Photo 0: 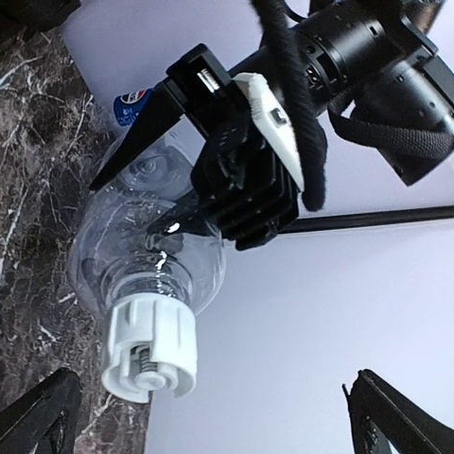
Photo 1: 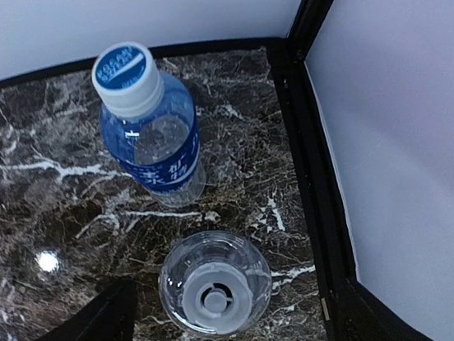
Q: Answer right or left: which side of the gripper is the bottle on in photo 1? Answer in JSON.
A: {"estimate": "left"}
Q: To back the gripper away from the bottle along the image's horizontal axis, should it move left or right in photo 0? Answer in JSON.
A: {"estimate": "right"}
